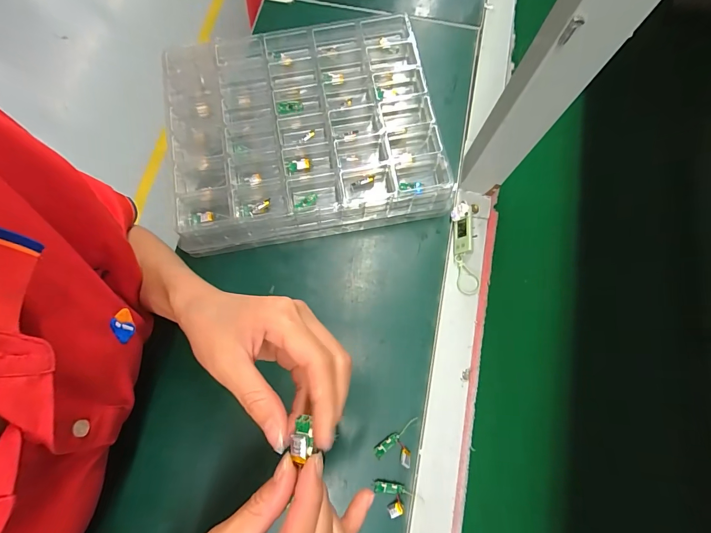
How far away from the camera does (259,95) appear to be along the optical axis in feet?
1.41

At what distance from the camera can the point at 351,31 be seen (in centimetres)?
44.9

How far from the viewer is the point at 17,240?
0.19 meters

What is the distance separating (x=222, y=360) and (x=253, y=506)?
79 mm

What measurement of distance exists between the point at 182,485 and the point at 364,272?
0.915 feet

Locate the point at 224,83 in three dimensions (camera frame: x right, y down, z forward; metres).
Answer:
(-0.158, -0.219, 0.436)

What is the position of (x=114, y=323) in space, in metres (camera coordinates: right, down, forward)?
(-0.184, 0.044, 0.266)

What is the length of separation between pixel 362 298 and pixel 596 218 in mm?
749

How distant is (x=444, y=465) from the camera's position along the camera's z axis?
1.129ft

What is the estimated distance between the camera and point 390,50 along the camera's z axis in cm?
44.3

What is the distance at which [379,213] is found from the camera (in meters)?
0.40

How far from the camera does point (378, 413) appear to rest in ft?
1.17

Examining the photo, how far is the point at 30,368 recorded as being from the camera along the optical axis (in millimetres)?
192

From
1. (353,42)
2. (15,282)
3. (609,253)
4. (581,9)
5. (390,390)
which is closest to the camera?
(15,282)

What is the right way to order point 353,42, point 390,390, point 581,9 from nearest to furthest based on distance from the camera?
point 581,9, point 390,390, point 353,42

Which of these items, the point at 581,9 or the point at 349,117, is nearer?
the point at 581,9

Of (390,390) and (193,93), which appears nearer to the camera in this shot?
(390,390)

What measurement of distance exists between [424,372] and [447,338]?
0.144ft

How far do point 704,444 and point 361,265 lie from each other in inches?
32.47

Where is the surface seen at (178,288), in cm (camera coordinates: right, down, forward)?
(-12.8, 1.6, 25.4)

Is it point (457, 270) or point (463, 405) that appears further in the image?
point (457, 270)

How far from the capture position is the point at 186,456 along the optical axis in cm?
34.6

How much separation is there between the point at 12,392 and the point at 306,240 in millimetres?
275
